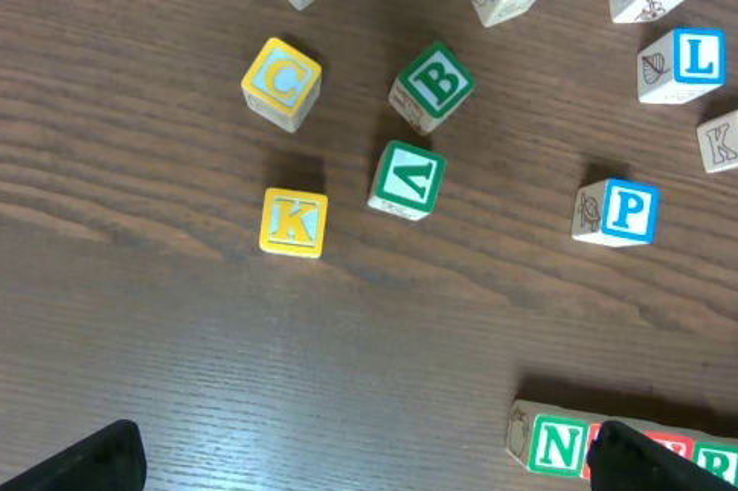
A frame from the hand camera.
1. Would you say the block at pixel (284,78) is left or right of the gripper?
left
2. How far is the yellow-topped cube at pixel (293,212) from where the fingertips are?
161 millimeters
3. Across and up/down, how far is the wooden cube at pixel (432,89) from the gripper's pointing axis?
right 35 millimeters, up 46 millimeters
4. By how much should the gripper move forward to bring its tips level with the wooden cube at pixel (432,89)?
193 millimeters
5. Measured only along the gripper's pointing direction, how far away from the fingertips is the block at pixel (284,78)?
187 millimeters
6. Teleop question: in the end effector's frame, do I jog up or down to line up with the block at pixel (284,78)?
up
